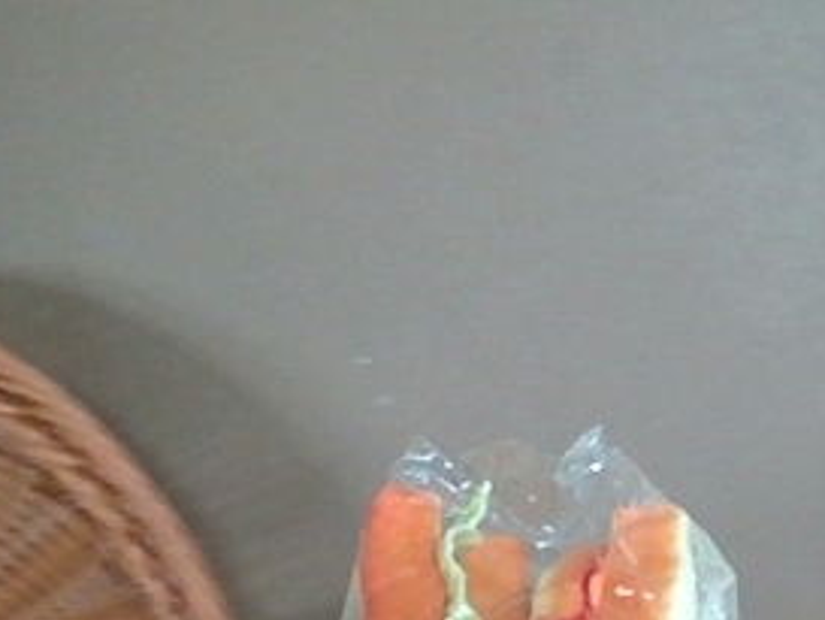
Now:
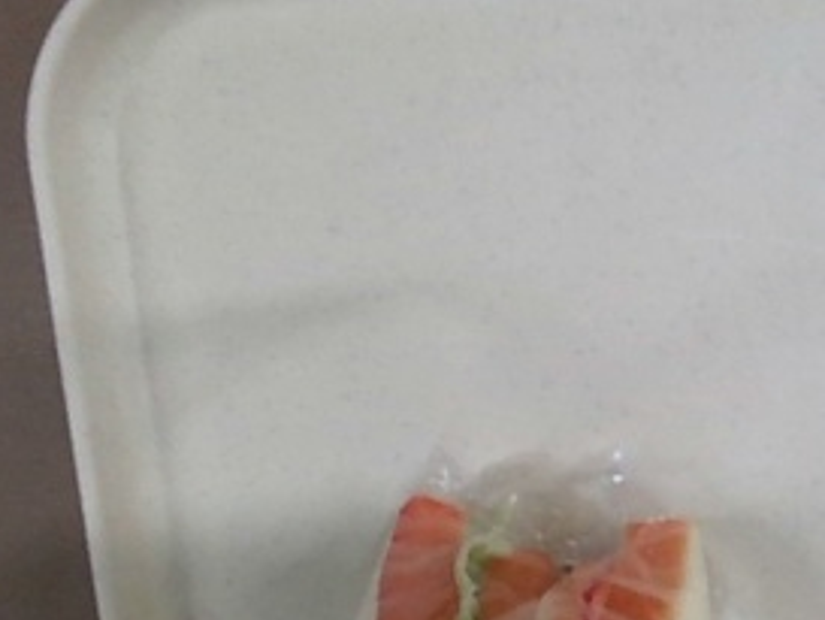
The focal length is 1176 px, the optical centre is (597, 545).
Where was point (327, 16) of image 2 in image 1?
out of view
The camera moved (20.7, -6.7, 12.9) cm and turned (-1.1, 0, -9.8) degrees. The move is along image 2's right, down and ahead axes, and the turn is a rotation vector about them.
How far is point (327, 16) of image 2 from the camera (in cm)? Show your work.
In image 1: out of view, so can't triangulate
Depth: about 20.2 cm
